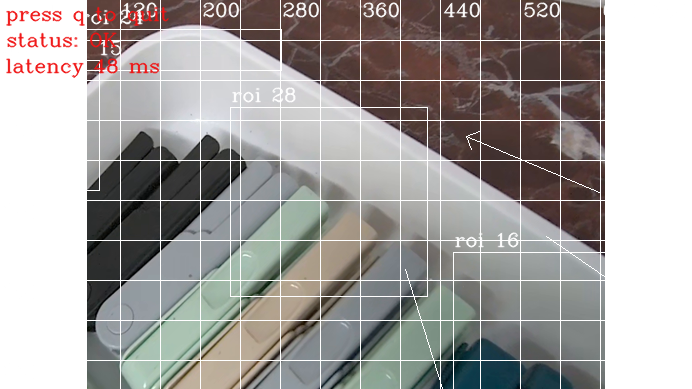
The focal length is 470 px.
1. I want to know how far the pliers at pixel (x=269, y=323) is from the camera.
23.7 cm
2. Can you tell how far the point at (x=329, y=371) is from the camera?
23.0 cm
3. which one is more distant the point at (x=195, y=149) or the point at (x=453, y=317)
the point at (x=195, y=149)
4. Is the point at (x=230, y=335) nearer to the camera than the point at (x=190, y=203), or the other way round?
the point at (x=230, y=335)
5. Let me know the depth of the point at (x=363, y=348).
24.7 cm
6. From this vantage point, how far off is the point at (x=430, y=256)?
27.6 cm
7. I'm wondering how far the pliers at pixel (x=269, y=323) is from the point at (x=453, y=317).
8.5 cm
